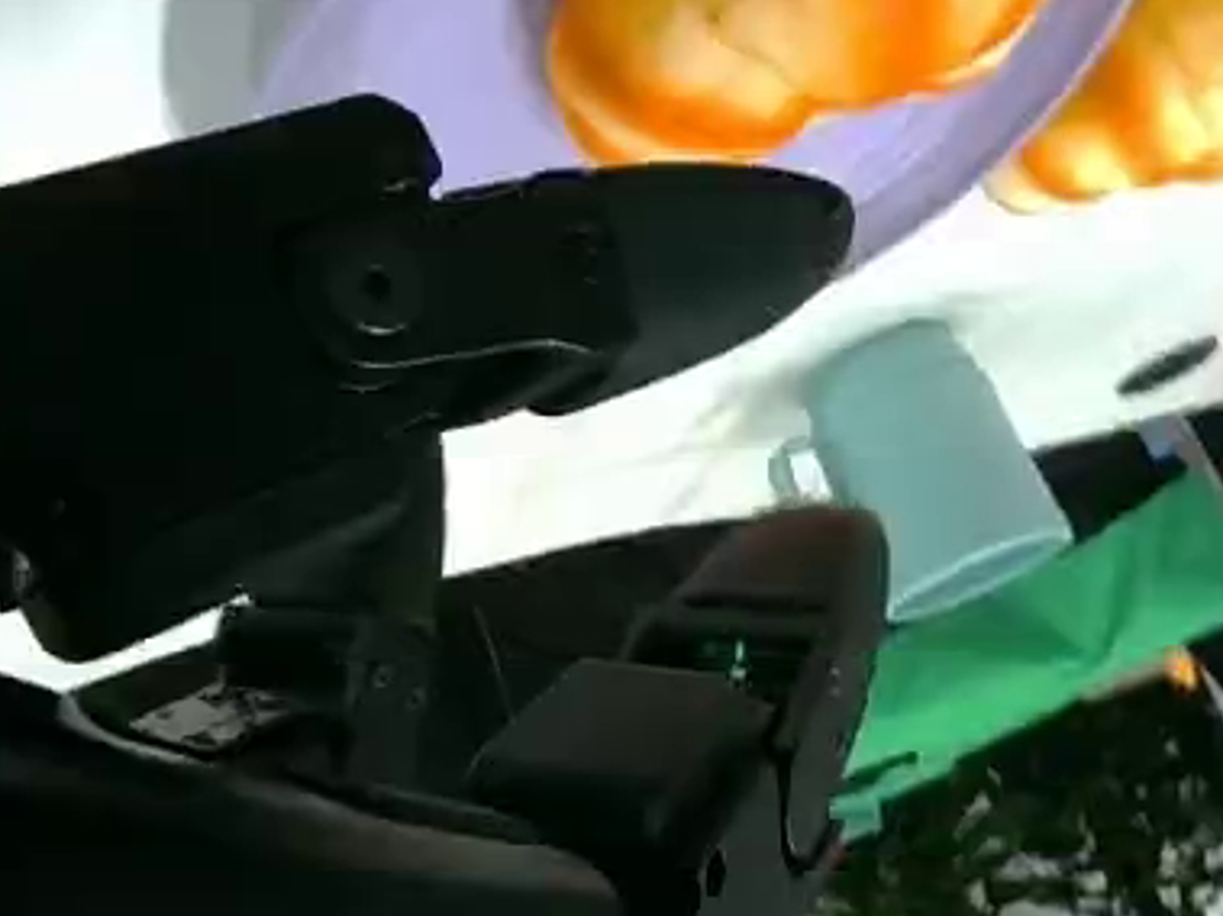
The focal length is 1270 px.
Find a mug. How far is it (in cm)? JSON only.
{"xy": [918, 446], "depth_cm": 47.1}
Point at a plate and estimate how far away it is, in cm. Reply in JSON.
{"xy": [430, 11], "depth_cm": 23.6}
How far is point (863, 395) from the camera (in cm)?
48.3
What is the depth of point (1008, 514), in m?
0.463
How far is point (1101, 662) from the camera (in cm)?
105.5
